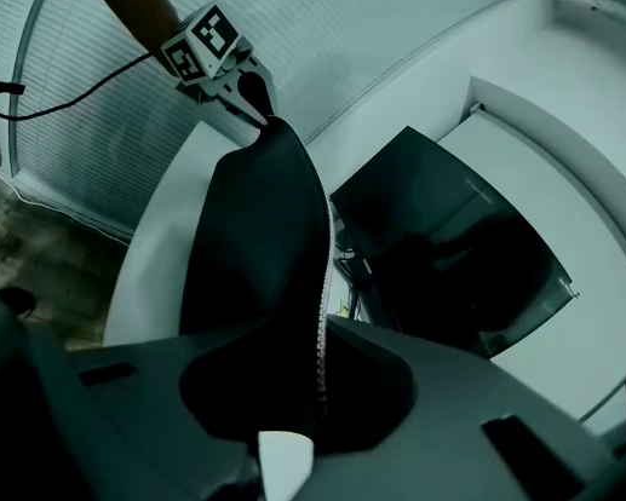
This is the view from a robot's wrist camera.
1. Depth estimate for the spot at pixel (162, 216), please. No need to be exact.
22 cm.
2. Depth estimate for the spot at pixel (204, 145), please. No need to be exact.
39 cm.
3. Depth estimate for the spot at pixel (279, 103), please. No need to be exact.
48 cm.
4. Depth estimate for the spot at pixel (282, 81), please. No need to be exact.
43 cm.
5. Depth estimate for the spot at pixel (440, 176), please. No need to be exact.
40 cm.
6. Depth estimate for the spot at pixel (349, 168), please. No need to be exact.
80 cm.
